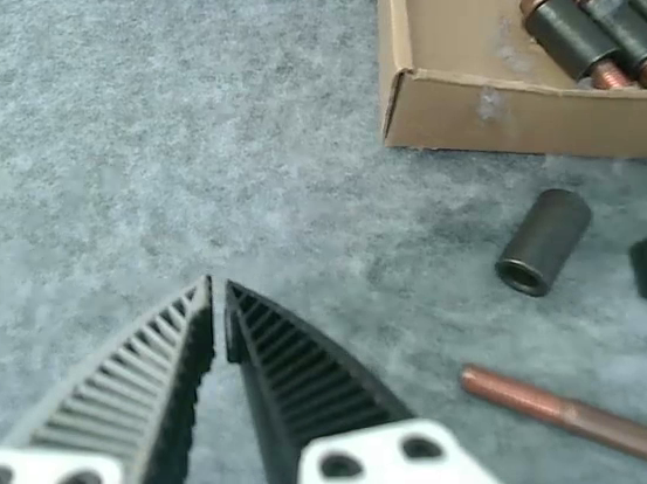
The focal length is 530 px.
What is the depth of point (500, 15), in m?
0.219
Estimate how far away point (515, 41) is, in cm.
21.3
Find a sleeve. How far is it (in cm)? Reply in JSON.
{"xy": [545, 241], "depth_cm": 16.3}
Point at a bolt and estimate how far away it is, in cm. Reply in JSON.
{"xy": [552, 408], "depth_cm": 14.7}
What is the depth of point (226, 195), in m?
0.193
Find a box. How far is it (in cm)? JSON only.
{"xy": [482, 115], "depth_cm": 17.0}
